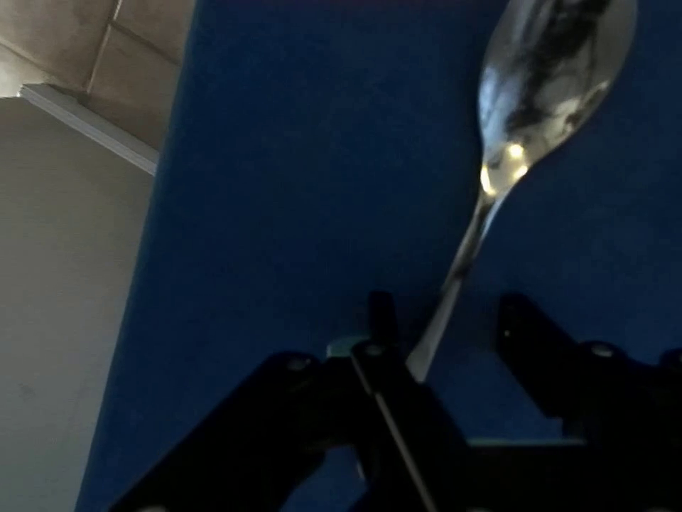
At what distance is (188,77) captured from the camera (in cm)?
16.2

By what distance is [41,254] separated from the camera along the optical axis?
27.48 inches

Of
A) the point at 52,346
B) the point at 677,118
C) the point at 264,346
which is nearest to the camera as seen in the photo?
the point at 677,118

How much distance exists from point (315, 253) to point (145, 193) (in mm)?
893

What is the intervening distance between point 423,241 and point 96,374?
0.517 meters

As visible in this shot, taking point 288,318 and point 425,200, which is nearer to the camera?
point 425,200

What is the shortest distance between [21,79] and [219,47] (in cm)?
122.2

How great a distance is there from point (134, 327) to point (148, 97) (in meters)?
1.030

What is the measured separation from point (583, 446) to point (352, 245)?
0.310 ft

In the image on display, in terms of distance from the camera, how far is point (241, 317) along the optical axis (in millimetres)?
185

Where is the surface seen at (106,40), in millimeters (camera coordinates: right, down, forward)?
(-477, -439, 1081)

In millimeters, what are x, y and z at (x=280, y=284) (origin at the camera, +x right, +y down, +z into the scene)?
(-20, 10, 178)

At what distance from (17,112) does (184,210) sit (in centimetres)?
103.7

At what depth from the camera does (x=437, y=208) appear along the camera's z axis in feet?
0.526

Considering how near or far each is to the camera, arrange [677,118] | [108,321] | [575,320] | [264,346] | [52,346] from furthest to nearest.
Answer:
[108,321] → [52,346] → [264,346] → [575,320] → [677,118]

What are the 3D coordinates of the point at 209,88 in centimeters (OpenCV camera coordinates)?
(-4.0, -5.1, 16.1)

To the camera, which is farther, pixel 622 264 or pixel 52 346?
pixel 52 346

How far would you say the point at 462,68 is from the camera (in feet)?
0.478

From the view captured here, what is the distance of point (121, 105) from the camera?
1124 mm

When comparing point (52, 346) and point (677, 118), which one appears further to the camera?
point (52, 346)

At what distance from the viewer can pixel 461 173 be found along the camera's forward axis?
0.510 feet

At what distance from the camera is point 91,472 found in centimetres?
22.6

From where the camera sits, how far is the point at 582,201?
15.2cm
